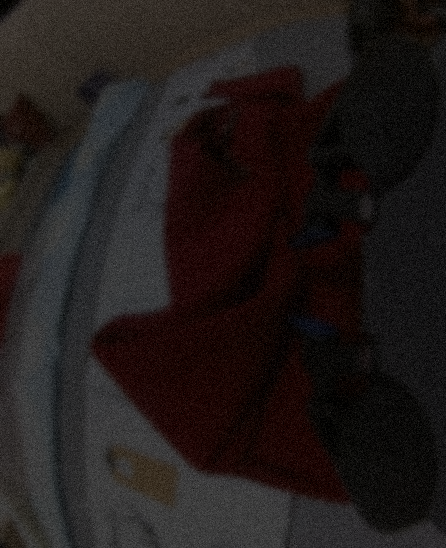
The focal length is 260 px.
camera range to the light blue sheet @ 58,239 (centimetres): 51.7
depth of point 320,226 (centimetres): 9.6
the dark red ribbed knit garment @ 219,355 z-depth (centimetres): 15.0
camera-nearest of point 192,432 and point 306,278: point 192,432
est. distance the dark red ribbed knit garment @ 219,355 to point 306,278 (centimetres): 8.4
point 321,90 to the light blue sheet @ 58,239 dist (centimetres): 64.2
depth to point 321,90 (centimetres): 31.2
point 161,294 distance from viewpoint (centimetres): 30.8
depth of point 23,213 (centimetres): 84.8
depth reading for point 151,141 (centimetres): 50.2
